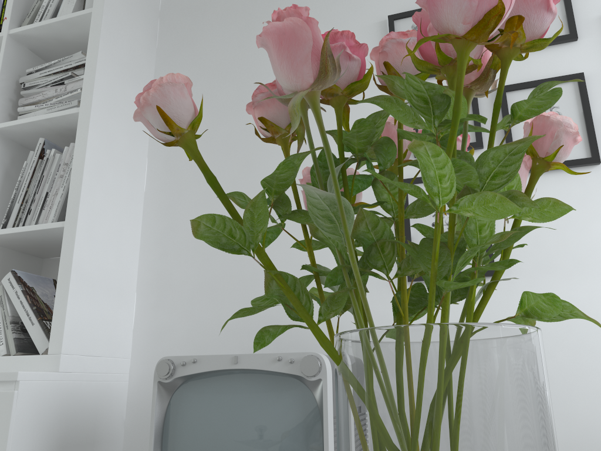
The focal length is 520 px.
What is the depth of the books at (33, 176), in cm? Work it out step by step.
Opposite edges: (50, 141), (2, 228)
Physical size ≈ 33.9 cm
Size in pixels = √((50 − 2)² + (228 − 141)²) = 99 px
Depth = focal length × physical size / size in pixels = 520 × 33.9 / 99 = 178.1 cm
